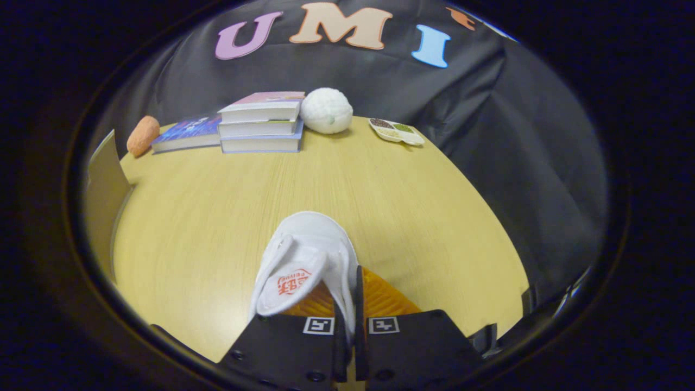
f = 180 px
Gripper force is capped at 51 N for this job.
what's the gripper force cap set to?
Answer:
It's capped at 51 N.
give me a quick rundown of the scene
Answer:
A wrist or gripper camera looks over a light wood table, with a white item with red print at the black gripper jaws. Along the far edge are an orange-brown lumpy object, some books, a white bumpy ball and a small packet or tray. Behind the table is a dark cloth with big colourful letters on it.
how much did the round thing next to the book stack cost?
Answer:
Can't tell from a photo.
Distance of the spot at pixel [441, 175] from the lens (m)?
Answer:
approximately 0.392 m
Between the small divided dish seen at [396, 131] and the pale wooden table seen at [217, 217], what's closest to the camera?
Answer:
the pale wooden table
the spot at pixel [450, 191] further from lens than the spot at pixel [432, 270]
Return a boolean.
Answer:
true
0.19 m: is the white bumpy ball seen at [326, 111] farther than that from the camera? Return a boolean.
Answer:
true
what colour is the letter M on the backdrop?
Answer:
The M is a pale peach-orange.
